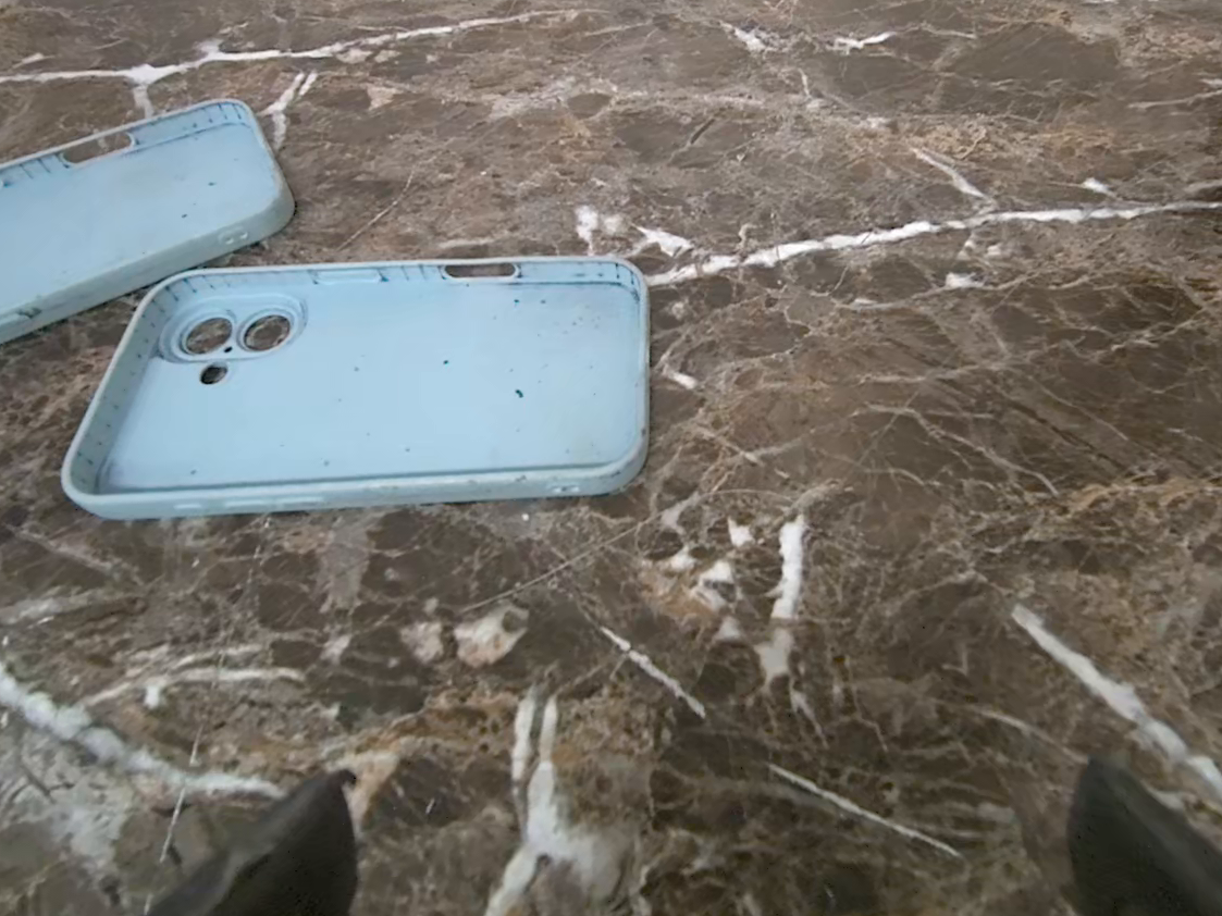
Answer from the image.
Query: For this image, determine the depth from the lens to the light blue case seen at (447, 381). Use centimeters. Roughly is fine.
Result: Roughly 21 cm from the viewpoint.
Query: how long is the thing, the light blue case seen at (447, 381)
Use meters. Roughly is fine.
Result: Probably 0.15 m.
